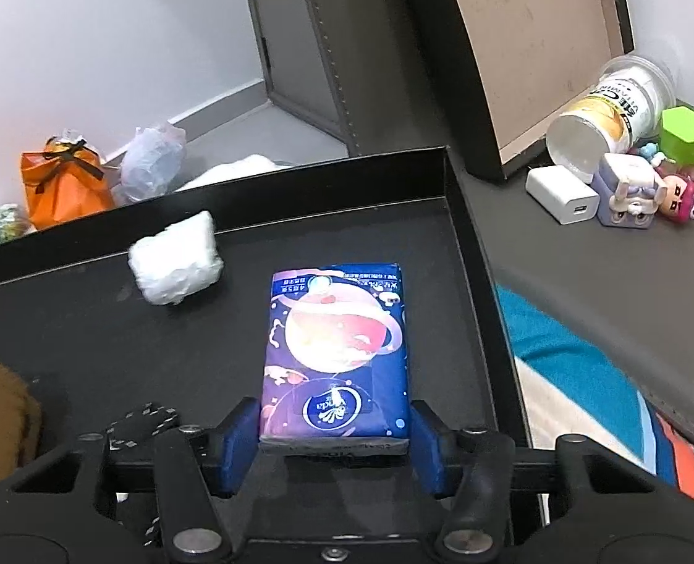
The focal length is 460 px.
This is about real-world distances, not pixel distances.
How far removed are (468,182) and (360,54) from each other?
0.129 metres

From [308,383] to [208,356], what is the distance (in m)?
0.092

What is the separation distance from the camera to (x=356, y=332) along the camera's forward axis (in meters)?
0.149

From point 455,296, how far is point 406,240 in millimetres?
41

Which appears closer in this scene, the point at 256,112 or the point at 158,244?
the point at 158,244

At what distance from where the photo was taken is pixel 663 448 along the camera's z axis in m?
0.160

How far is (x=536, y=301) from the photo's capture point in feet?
0.882

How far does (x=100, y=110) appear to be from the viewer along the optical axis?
1.016 meters

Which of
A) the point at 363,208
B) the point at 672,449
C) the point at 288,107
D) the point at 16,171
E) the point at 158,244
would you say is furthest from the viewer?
the point at 288,107

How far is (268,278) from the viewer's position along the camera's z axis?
0.233 meters

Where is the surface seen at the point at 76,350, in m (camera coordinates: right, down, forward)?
(-0.153, 0.038, 0.229)

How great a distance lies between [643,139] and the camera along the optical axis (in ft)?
1.092

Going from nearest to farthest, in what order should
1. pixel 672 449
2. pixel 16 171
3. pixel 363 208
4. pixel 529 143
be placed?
pixel 672 449 < pixel 363 208 < pixel 529 143 < pixel 16 171

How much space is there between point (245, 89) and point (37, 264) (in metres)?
1.158

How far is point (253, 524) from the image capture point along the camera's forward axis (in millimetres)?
166

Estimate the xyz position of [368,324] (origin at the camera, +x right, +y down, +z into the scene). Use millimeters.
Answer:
(7, 14, 151)

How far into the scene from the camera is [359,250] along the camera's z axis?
0.235 metres

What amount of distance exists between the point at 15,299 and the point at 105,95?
969 mm

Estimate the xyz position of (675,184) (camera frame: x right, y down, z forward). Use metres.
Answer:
(0.254, -0.078, 0.286)

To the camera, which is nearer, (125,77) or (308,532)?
(308,532)

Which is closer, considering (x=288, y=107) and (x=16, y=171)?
(x=16, y=171)

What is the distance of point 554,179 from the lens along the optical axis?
31.4 centimetres

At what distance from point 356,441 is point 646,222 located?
0.291 m
